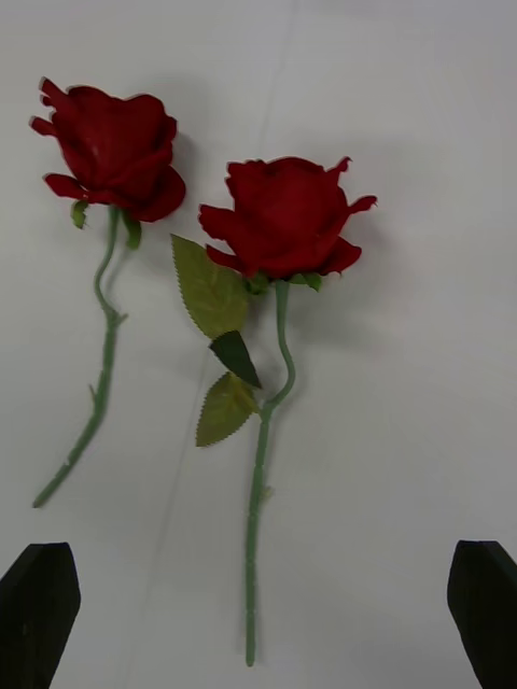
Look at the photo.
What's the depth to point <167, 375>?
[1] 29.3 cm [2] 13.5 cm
[1] 29.3 cm
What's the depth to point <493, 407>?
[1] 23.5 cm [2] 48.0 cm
[1] 23.5 cm
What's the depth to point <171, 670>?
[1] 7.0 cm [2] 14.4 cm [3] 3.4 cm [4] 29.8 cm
[4] 29.8 cm
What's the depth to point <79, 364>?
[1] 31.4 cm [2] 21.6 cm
[1] 31.4 cm
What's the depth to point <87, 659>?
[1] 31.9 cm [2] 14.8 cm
[1] 31.9 cm
